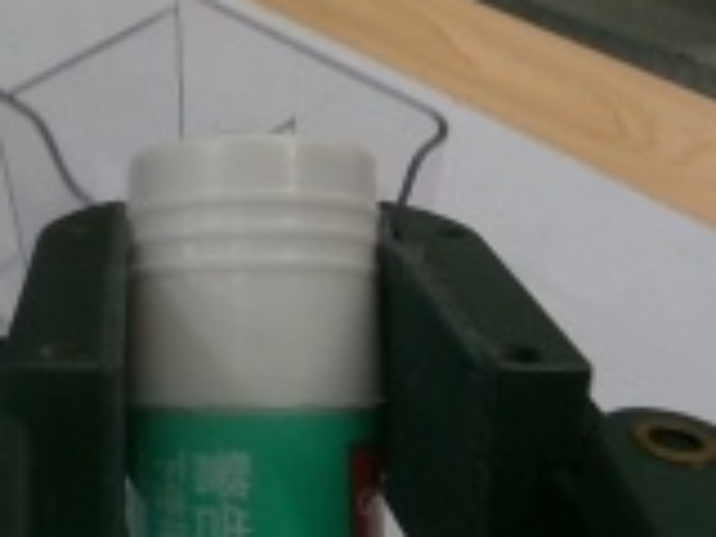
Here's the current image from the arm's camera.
I'm checking: the surface at 29,181 further than 40 cm from the camera?
A: No
B: Yes
A: No
What's the distance to the surface at 69,24 from the camera position?
A: 12 cm
B: 26 cm
B: 26 cm
Any idea how far the surface at 592,149 is from the surface at 55,512?
A: 17 cm
B: 36 cm
C: 8 cm
D: 3 cm
B: 36 cm
Which object, the surface at 592,149 or the surface at 221,91, has more distance to the camera?
A: the surface at 592,149
B: the surface at 221,91
A: the surface at 592,149
Which one is more in the foreground, the surface at 55,512 or the surface at 633,6?
A: the surface at 55,512
B: the surface at 633,6
A: the surface at 55,512
I want to know how far the surface at 436,46 is from the camera.
A: 25 cm
B: 14 cm
C: 45 cm
C: 45 cm
Can you estimate how far the surface at 221,91 is from the surface at 69,24?
A: 5 cm
B: 11 cm
A: 5 cm
So how far is the surface at 29,181 from the surface at 436,46?
A: 12 cm
B: 26 cm
B: 26 cm
